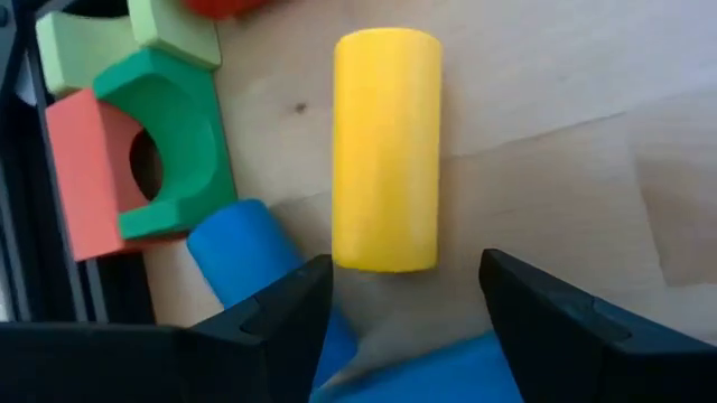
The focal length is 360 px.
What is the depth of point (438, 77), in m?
0.10
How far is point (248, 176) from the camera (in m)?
0.15
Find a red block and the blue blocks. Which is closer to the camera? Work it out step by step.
Red block: at (83, 168), depth ≈ 13.7 cm
Blue blocks: at (242, 263), depth ≈ 11.0 cm
Compare the depths: 11.0 < 13.7
Closer: blue blocks
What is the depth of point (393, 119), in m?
0.10
